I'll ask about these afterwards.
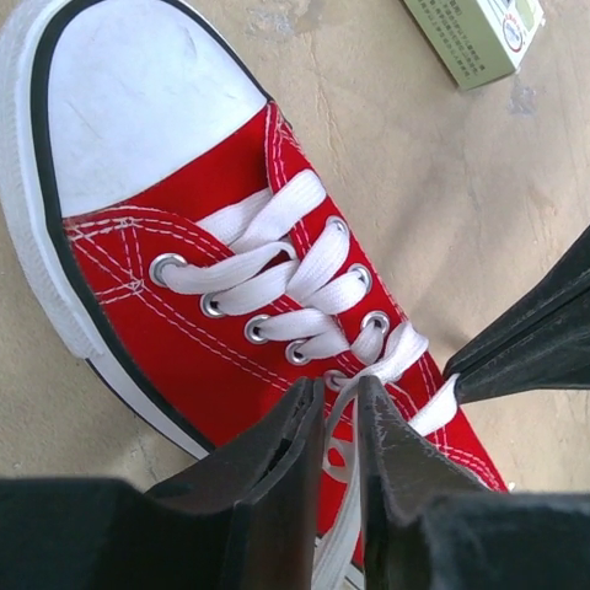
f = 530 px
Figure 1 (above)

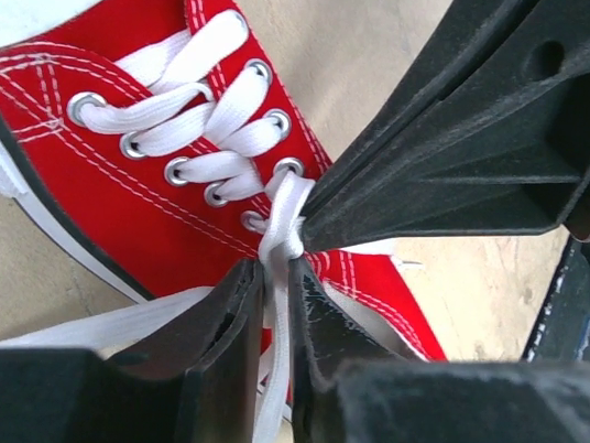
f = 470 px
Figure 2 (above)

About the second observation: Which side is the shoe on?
left
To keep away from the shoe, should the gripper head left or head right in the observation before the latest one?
right
